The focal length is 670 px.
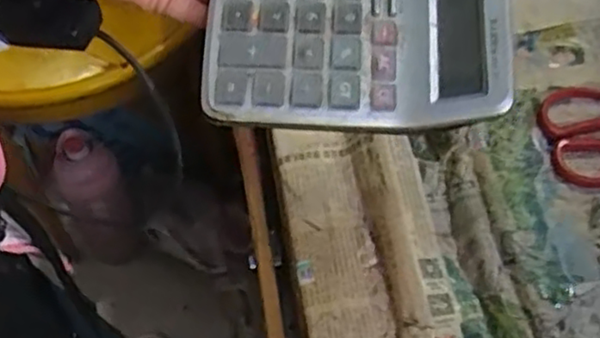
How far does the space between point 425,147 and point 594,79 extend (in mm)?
147

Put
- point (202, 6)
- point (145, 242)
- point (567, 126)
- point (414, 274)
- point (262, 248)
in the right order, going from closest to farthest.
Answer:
1. point (202, 6)
2. point (414, 274)
3. point (567, 126)
4. point (262, 248)
5. point (145, 242)

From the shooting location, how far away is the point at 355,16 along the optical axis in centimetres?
39.6

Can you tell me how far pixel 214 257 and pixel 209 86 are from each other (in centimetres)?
102.2

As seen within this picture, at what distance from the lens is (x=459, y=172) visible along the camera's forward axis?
20.16 inches

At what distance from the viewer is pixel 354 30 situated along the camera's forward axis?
392mm

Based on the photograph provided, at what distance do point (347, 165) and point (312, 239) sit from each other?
0.072 meters

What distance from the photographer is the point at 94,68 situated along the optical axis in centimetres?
100.4

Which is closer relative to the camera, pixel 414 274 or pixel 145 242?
pixel 414 274

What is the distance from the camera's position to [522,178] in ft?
1.625

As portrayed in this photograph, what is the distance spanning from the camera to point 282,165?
546 millimetres

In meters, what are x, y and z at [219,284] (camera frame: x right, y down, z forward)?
(-0.178, 0.258, 1.482)

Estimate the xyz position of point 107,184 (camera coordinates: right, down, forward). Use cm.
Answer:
(-35.1, 3.2, 123.6)

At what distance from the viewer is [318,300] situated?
479mm

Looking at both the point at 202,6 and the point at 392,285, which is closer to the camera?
the point at 202,6

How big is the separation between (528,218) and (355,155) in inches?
5.68

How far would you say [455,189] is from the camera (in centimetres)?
50.7

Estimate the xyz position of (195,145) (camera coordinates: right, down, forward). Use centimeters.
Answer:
(-23.4, -4.9, 153.6)

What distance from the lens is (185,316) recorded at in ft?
4.680

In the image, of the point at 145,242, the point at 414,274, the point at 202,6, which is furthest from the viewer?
the point at 145,242

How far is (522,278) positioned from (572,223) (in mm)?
60

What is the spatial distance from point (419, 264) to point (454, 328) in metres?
0.052

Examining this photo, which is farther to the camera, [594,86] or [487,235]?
[594,86]
